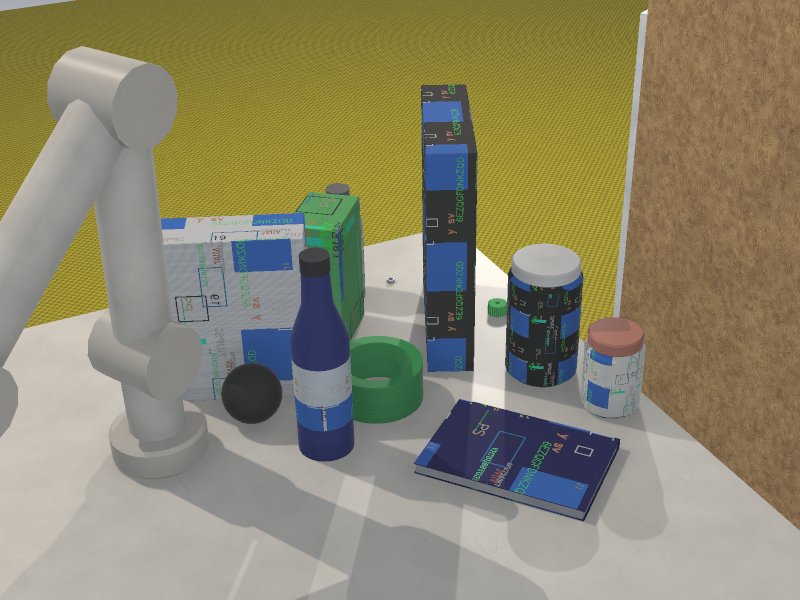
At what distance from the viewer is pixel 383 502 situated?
3.741ft

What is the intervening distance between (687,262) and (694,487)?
0.62 m

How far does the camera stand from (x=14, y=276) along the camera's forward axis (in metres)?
0.94

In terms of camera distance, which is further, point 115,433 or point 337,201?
point 337,201

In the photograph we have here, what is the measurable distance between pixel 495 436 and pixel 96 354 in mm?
420

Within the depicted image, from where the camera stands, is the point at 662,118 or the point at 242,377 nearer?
the point at 242,377

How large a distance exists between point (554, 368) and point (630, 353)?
10.8 centimetres

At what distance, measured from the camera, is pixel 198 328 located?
49.02 inches

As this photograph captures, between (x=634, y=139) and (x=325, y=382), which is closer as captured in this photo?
(x=325, y=382)

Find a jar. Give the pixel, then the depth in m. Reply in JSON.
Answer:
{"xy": [543, 315], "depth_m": 1.248}

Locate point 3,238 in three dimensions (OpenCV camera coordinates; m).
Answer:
(-0.329, -0.051, 0.945)

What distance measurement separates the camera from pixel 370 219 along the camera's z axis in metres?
3.36

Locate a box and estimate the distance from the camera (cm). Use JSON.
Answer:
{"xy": [236, 292], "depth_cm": 122.4}

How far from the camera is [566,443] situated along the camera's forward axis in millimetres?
1194

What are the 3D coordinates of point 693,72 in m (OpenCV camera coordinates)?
(0.408, -0.316, 1.584)

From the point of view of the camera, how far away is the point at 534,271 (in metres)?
1.24

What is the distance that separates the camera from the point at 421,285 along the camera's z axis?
4.947ft

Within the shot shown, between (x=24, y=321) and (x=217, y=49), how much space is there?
3939mm

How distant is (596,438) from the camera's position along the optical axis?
47.27 inches
